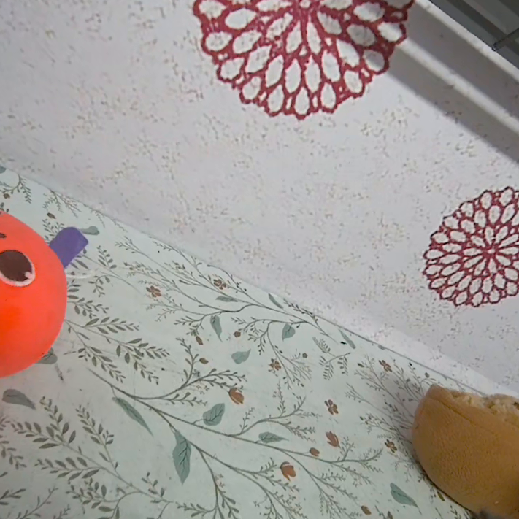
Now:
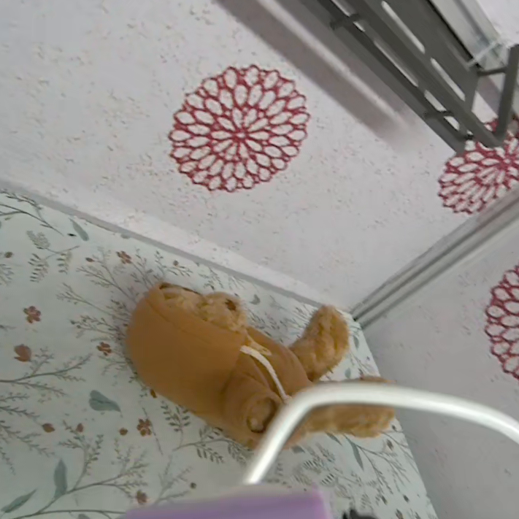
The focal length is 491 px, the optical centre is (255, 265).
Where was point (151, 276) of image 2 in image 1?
[410, 384]
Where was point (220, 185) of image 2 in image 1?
[466, 299]
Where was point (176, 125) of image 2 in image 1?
[431, 245]
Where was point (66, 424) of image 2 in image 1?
[378, 510]
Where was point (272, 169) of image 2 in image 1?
out of view
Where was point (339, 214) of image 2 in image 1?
out of view
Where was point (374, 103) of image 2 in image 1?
out of view
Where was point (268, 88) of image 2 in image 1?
out of view
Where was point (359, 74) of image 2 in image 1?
out of view
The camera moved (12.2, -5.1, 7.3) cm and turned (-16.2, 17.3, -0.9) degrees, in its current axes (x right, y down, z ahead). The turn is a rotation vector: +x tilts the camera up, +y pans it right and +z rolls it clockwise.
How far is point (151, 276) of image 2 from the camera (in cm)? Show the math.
Match in image 1: (410, 384)
Lens distortion: small, but non-square pixels can throw off triangulation
Depth ≈ 57.8 cm
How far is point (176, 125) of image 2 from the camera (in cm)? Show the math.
Match in image 1: (431, 245)
Lens distortion: small, but non-square pixels can throw off triangulation
Depth ≈ 54.1 cm
